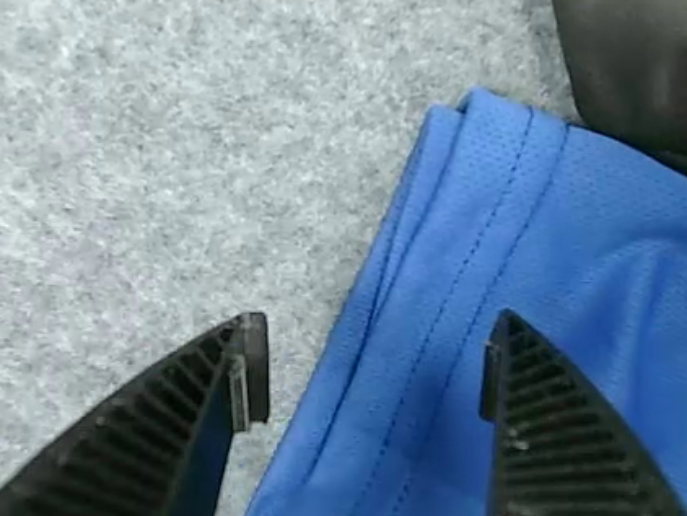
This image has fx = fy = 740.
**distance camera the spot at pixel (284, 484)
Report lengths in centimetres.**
The camera is 14.7 centimetres from the spot at pixel (284, 484).

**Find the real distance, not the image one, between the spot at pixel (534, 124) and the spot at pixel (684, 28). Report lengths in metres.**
Roughly 0.027 metres in a straight line.

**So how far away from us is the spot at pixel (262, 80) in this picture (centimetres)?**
Somewhere near 14.2 centimetres.

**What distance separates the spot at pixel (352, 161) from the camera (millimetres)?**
147 millimetres, roughly.

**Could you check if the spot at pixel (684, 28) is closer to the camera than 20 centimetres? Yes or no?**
Yes

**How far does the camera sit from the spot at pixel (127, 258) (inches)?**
About 5.8 inches.

